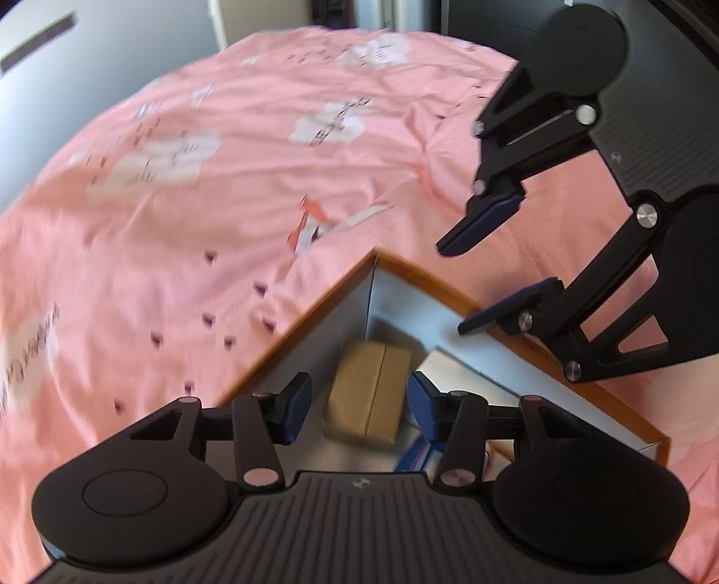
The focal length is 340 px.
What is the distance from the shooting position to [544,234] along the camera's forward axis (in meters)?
0.246

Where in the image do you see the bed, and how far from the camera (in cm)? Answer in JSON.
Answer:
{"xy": [180, 225], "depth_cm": 32.0}

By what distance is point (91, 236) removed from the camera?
304 mm

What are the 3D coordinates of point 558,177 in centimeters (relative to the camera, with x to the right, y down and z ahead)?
(18.9, -12.0, 26.8)

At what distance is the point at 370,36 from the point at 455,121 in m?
0.585

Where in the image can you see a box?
[315, 310]

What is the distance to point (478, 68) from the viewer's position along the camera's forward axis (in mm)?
488

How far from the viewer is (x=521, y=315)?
0.111 meters

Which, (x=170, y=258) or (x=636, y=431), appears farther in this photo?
(x=170, y=258)

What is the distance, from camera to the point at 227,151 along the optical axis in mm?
434

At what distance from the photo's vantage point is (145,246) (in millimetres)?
287

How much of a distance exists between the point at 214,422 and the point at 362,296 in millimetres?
114

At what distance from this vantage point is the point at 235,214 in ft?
1.106

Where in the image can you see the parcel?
(370,394)

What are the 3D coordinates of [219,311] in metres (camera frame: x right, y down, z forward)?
(-0.126, 0.008, 0.278)

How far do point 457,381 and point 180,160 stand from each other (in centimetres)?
49.8

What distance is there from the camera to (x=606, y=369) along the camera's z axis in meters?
0.077

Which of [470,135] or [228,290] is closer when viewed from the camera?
[228,290]

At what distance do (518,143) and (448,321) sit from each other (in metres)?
0.098

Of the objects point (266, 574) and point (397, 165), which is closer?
point (266, 574)
